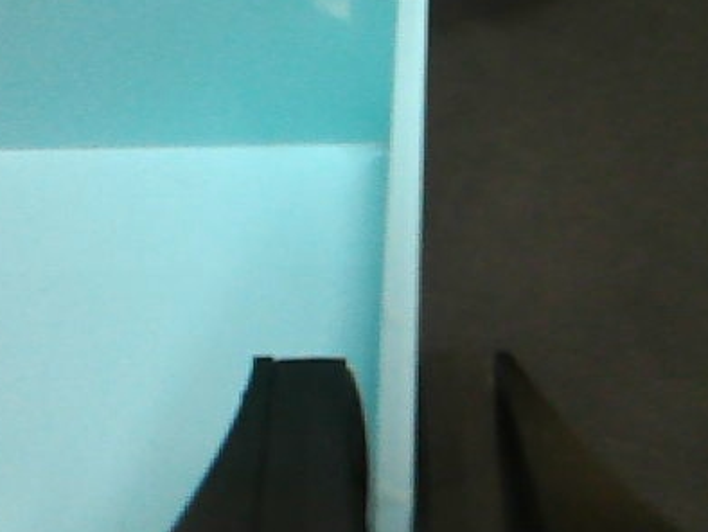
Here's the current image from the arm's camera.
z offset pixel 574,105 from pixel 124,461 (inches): 16.0
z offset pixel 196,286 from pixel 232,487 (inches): 6.1
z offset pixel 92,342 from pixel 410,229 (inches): 4.1
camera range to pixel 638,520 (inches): 3.3
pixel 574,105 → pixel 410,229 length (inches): 21.1
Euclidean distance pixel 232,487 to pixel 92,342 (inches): 6.3
